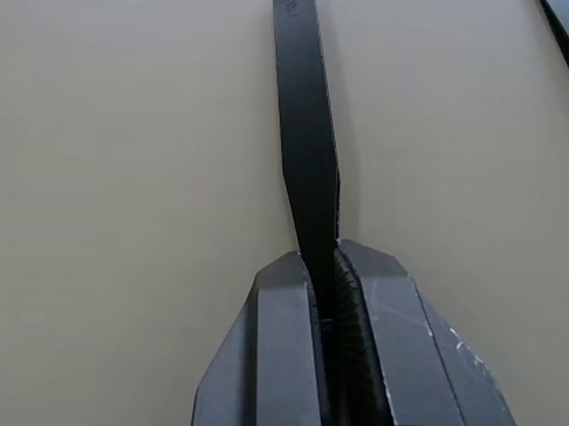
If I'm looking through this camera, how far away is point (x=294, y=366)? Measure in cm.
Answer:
6.6 cm
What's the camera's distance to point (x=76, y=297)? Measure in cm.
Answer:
9.7 cm
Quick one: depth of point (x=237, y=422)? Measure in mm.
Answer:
62 mm
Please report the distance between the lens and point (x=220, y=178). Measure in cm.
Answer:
11.4 cm
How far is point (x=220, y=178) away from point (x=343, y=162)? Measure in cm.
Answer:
2.7 cm
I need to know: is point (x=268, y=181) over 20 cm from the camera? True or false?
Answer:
false
